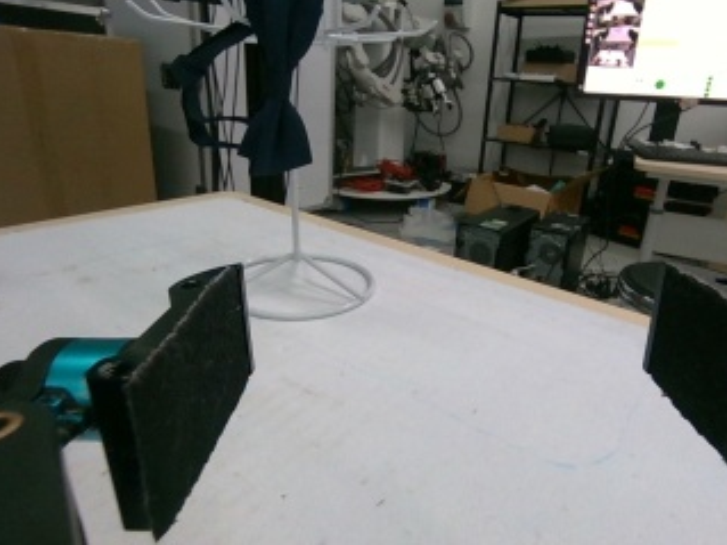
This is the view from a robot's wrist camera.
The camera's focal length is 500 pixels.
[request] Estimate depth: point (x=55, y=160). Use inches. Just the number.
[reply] 72.3
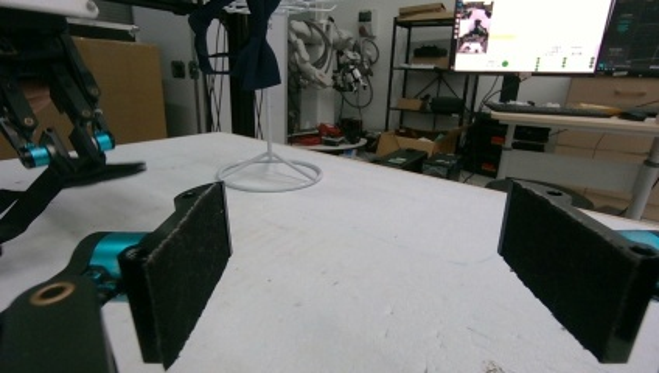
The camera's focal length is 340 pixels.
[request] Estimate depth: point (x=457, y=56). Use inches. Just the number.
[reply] 63.2
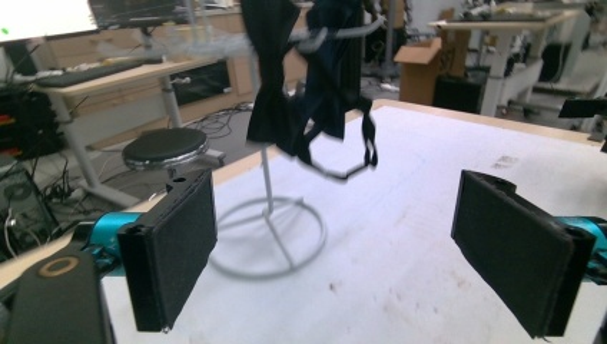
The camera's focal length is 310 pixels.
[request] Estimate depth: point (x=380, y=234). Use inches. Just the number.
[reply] 13.5
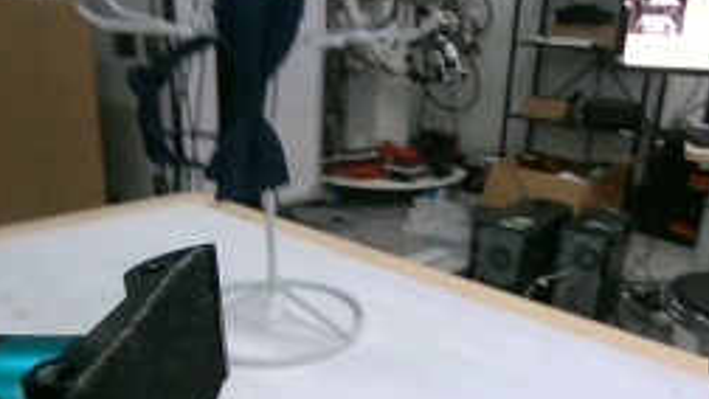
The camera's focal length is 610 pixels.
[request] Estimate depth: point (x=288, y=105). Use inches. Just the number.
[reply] 107.3
